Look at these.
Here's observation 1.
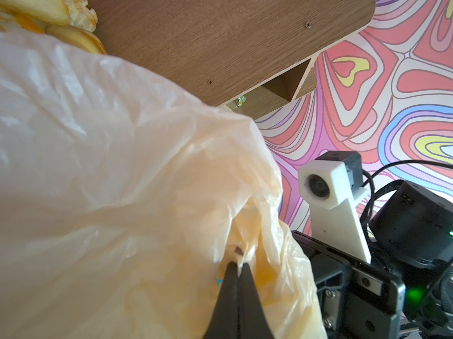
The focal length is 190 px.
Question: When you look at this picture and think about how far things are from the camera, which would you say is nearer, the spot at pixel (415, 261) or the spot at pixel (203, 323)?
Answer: spot at pixel (203, 323)

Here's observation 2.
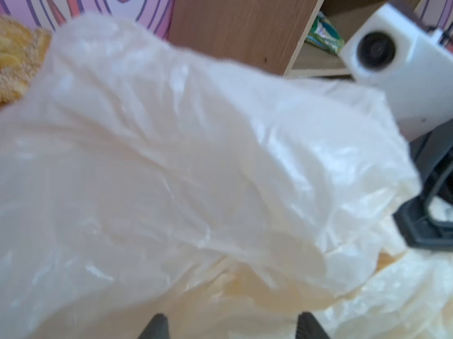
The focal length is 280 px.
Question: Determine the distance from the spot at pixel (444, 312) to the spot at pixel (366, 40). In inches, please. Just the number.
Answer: 5.4

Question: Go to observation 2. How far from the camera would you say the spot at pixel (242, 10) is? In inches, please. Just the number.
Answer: 15.3

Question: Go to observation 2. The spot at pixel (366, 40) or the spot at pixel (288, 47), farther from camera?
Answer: spot at pixel (288, 47)

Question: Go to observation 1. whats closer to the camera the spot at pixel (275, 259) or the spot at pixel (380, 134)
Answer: spot at pixel (275, 259)

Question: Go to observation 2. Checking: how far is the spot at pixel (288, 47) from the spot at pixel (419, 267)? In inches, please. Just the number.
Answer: 12.0

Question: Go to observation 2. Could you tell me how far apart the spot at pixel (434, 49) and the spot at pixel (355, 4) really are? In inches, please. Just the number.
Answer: 19.9

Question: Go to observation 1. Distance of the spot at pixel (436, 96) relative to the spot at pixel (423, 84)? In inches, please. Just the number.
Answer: 1.9

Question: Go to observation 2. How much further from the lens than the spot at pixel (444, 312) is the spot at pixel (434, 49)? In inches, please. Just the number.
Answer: 1.8

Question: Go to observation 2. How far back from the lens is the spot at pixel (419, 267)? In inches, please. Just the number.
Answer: 4.1

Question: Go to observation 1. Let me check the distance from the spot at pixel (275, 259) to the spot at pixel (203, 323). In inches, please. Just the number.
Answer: 1.8

